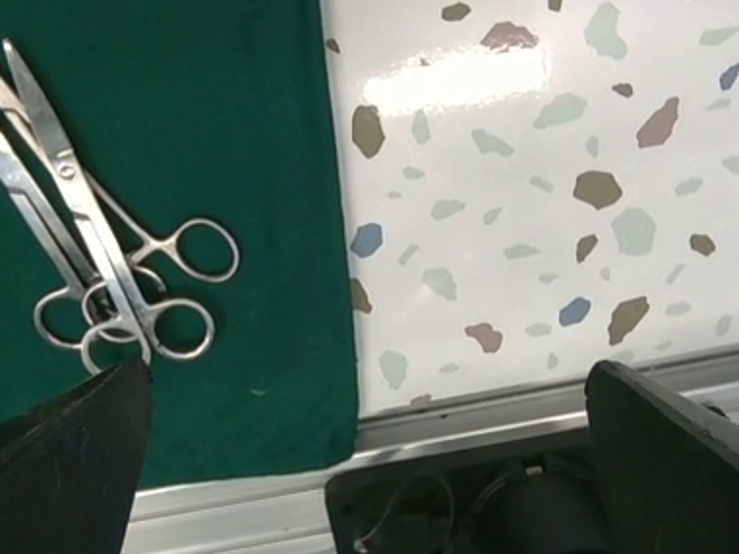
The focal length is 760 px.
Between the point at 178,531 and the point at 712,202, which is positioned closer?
the point at 712,202

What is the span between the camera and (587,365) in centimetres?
35.2

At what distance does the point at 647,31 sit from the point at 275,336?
0.621 feet

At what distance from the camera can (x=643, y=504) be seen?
0.118 m

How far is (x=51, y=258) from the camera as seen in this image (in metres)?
0.296

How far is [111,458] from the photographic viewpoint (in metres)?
0.127

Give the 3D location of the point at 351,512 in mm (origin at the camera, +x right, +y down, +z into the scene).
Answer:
(-9, 114, 366)

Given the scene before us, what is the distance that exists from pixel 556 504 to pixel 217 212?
0.198m

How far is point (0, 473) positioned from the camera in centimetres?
9.1

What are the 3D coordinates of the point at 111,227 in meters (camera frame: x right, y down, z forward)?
(-0.099, -0.019, 0.291)

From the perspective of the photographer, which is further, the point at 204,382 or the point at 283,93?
the point at 204,382

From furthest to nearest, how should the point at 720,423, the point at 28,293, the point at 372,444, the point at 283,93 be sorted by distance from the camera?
the point at 372,444
the point at 28,293
the point at 283,93
the point at 720,423

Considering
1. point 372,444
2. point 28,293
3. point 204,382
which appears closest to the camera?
point 28,293

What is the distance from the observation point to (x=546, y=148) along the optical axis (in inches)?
11.86

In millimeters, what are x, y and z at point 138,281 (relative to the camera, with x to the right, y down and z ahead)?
(-92, 2, 303)

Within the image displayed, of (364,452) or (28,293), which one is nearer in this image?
(28,293)

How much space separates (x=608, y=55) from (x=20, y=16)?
21.0cm

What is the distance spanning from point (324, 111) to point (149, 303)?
10.4cm

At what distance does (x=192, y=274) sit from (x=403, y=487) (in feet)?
0.481

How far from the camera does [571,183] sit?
30.9 centimetres

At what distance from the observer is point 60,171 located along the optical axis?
0.278 metres

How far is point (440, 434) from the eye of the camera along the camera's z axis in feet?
1.177

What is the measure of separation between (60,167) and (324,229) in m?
0.100
